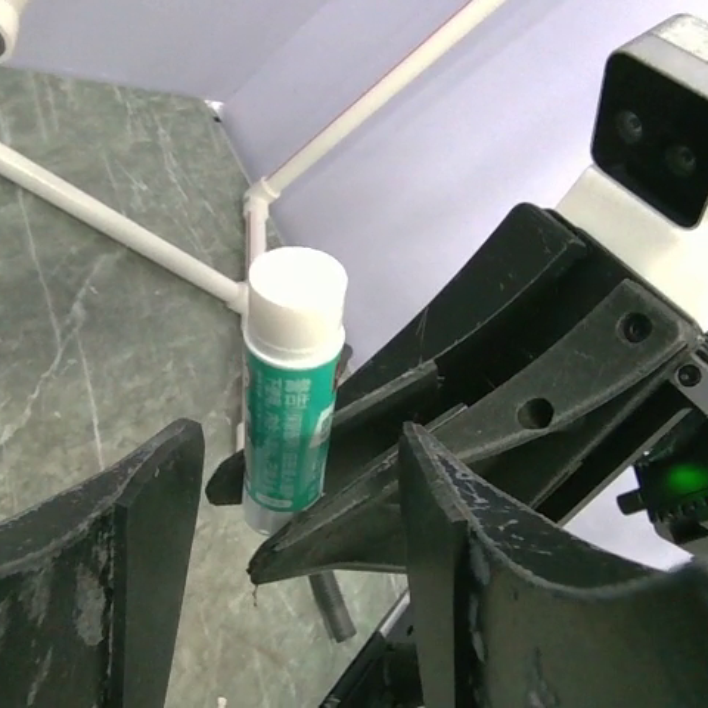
How much is the width of the glue stick?
Answer:
The physical width of the glue stick comes out to 1.7 centimeters.
How much distance separates the camera from the glue stick?
Answer:
The camera's distance to the glue stick comes out to 11.1 centimeters.
